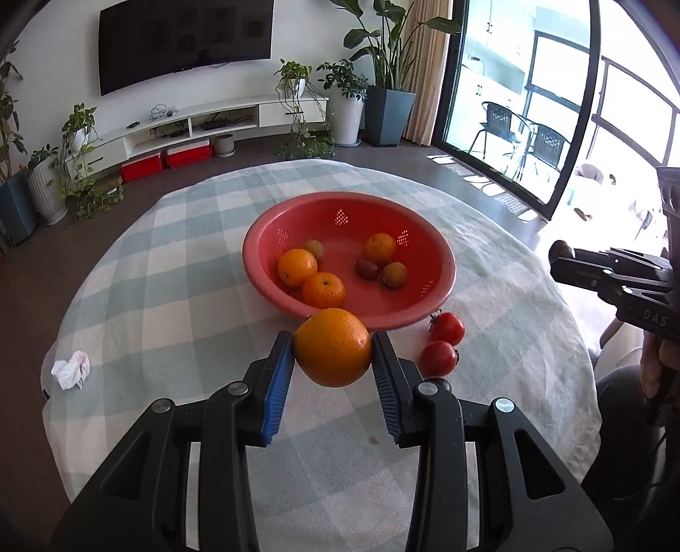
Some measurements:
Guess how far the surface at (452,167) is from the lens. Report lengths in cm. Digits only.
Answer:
210
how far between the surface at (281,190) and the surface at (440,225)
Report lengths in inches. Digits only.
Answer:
11
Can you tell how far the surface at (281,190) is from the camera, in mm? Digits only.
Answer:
436
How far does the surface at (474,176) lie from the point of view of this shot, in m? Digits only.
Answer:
2.02
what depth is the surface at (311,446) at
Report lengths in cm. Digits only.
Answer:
17
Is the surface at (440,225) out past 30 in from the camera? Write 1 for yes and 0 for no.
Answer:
0
